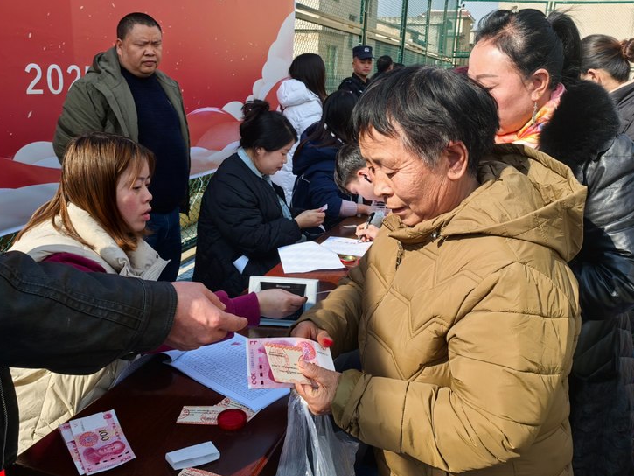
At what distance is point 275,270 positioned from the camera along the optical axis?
2407 mm

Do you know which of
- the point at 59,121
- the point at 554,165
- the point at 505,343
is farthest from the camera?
the point at 59,121

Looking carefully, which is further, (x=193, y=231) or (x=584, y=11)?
(x=584, y=11)

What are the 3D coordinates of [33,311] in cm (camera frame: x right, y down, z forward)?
(-54, 14, 98)

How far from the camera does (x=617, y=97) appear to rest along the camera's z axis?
10.6 feet

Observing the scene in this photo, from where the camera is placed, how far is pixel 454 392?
3.46 feet

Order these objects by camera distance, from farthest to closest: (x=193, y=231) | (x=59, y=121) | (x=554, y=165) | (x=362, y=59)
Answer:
(x=362, y=59) > (x=193, y=231) > (x=59, y=121) > (x=554, y=165)

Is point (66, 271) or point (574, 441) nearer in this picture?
point (66, 271)

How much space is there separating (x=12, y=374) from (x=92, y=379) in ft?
0.74

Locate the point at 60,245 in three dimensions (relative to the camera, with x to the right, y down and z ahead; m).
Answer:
(-0.79, 0.02, 1.60)

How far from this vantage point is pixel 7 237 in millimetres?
2844

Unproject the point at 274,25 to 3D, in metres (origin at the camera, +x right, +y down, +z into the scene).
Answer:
(-0.43, -2.14, 5.23)

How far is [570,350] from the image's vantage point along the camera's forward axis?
105 cm

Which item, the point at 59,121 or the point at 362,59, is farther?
the point at 362,59

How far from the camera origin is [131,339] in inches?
43.5

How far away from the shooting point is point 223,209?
2791mm

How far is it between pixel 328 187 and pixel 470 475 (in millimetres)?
2529

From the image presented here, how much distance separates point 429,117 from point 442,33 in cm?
1579

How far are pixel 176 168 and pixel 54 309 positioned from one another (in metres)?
2.47

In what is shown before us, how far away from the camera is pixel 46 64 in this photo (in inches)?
107

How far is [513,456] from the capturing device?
1.03 metres

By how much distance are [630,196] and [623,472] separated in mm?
1058

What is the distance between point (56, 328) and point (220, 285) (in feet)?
6.17
